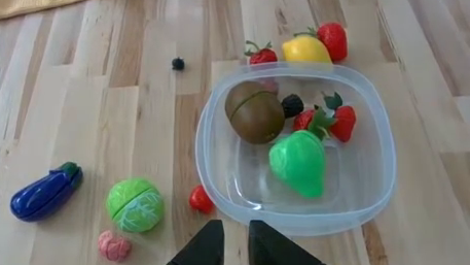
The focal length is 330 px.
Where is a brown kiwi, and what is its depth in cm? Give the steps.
Position in the image: (254, 112)
Edge pixels: (230, 124), (279, 100)
Apparent size = √((279 - 230)² + (124 - 100)²) = 55 px
Real size ≈ 5.4 cm
Distance from the camera = focal length · real size / apparent size = 330 · 5.4 / 55 = 32.4 cm
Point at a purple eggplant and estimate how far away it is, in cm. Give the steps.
Position in the image: (44, 192)
Edge pixels: (15, 215), (82, 172)
Apparent size = √((82 - 15)² + (215 - 172)²) = 80 px
Real size ≈ 7.2 cm
Distance from the camera = focal length · real size / apparent size = 330 · 7.2 / 80 = 29.7 cm
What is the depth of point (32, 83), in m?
0.41
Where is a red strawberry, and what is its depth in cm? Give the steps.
Position in the image: (341, 122)
Edge pixels: (337, 138), (349, 106)
Apparent size = √((349 - 337)² + (138 - 106)²) = 34 px
Real size ≈ 3.5 cm
Distance from the camera = focal length · real size / apparent size = 330 · 3.5 / 34 = 34.0 cm
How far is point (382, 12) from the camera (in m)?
0.42
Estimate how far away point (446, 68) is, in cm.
37.5
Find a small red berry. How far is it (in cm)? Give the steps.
Position in the image: (201, 200)
Edge pixels: (192, 189), (208, 214)
Apparent size = √((208 - 192)² + (214 - 189)²) = 30 px
Real size ≈ 2.7 cm
Distance from the camera = focal length · real size / apparent size = 330 · 2.7 / 30 = 29.7 cm
